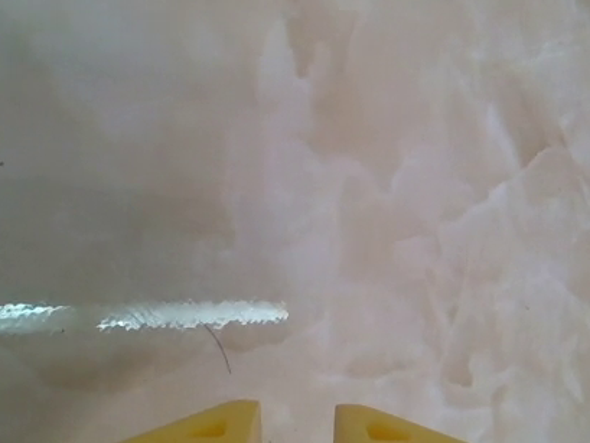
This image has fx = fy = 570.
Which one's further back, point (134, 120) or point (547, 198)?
Point (547, 198)
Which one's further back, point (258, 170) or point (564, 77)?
Point (564, 77)
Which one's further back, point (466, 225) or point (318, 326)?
Point (466, 225)
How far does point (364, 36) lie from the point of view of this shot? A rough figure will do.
0.15 metres
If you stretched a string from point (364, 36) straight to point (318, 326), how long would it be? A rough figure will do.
0.07 metres
